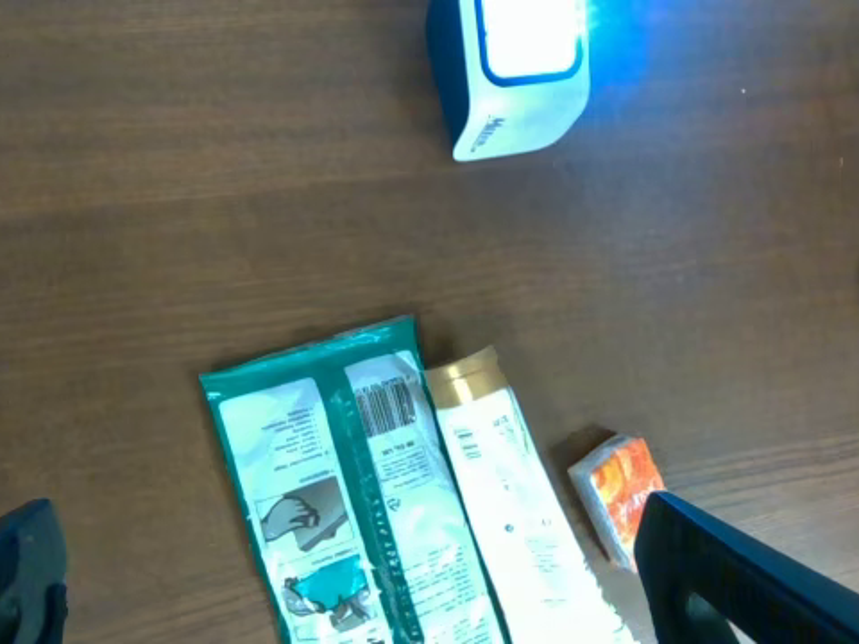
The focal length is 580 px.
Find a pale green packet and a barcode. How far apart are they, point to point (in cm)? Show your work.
Pale green packet: at (362, 544), depth ≈ 35.1 cm
Barcode: at (385, 405), depth ≈ 37.2 cm
Difference across the image ≈ 8.3 cm
Depth difference = 37.2 - 35.1 = 2.1 cm
Straight-line distance = √(difference across the image² + depth difference²) = √(8.3² + 2.1²) = 8.6 cm
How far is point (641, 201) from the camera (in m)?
0.455
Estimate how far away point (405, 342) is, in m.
0.385
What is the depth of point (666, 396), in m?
0.431
